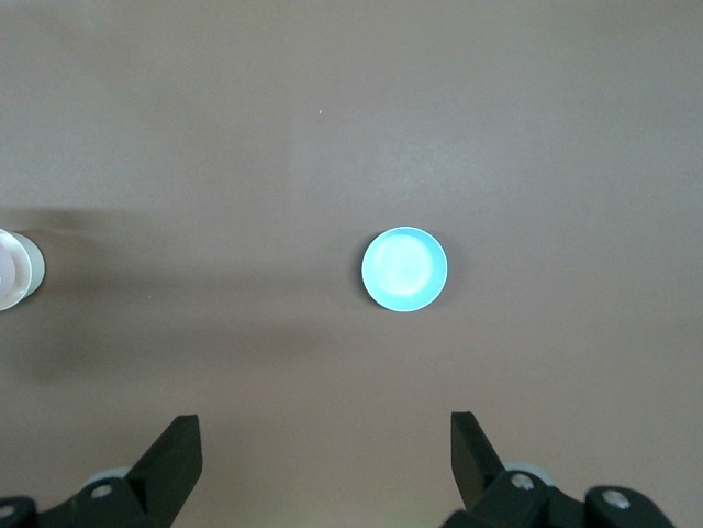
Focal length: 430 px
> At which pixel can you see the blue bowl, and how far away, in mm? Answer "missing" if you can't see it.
405,270, 635 mm
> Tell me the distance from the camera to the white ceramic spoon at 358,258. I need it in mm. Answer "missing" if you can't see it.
missing
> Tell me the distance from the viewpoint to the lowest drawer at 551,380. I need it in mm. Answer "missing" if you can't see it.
missing
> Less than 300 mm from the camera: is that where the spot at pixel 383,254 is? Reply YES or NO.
NO
